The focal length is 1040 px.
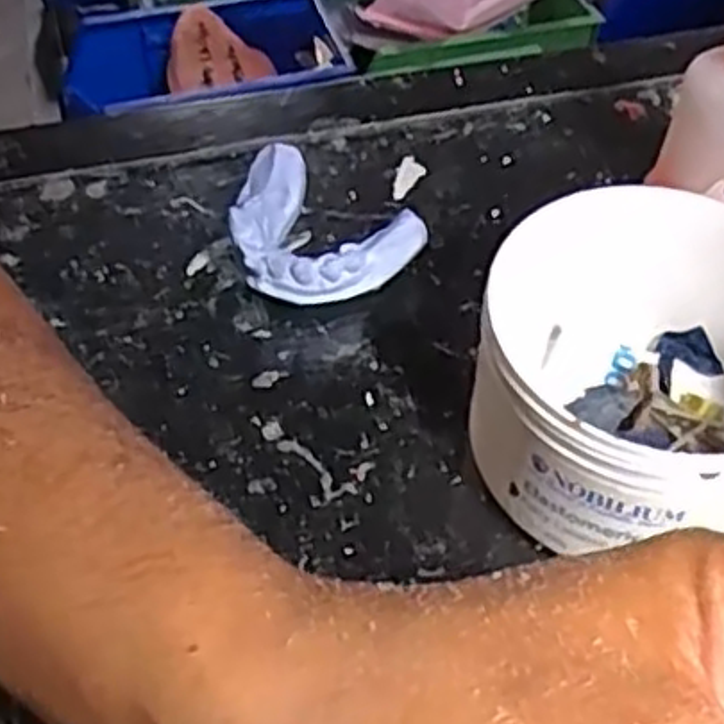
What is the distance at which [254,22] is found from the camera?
650 millimetres

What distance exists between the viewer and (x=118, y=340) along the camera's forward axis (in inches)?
13.19

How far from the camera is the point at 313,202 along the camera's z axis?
0.37 metres

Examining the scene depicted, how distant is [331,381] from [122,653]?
14.1 centimetres

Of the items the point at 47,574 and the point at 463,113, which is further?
the point at 463,113

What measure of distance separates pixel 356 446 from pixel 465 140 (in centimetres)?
14.7

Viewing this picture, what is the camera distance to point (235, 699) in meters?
0.18

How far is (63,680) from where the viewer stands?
0.679 feet

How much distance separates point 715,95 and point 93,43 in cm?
45.6

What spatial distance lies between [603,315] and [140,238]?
0.16 meters

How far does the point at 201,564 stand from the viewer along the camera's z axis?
198mm

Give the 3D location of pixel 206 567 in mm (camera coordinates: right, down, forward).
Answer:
(-29, 38, 198)

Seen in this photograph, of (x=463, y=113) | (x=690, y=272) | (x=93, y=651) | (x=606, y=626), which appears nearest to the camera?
(x=606, y=626)

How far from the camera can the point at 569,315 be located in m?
0.33

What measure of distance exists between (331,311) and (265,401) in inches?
1.64

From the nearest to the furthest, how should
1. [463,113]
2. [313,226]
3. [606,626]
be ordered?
[606,626]
[313,226]
[463,113]

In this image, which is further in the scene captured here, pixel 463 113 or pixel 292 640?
pixel 463 113

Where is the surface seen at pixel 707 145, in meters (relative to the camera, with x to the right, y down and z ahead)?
(0.106, -0.066, 0.313)

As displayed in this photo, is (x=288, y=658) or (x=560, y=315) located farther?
(x=560, y=315)

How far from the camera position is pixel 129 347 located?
33.4cm

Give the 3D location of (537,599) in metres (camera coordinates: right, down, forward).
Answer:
(0.030, 0.040, 0.179)

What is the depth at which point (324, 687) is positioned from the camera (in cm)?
17.7

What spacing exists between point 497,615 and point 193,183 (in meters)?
0.25
